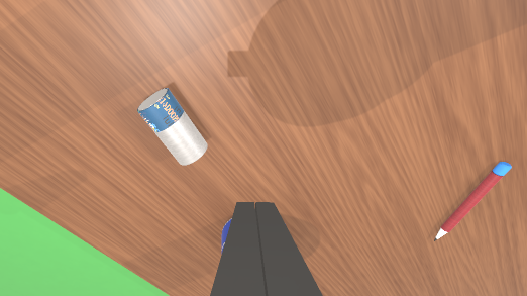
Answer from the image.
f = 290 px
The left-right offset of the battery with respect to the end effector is 4.8 centimeters to the left.
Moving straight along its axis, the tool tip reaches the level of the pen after 11.7 centimeters.
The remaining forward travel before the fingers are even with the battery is 9.1 centimeters.
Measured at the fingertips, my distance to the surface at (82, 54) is 15.9 centimeters.
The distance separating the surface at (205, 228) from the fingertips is 18.7 centimeters.
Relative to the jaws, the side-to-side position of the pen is 20.6 centimeters to the right.
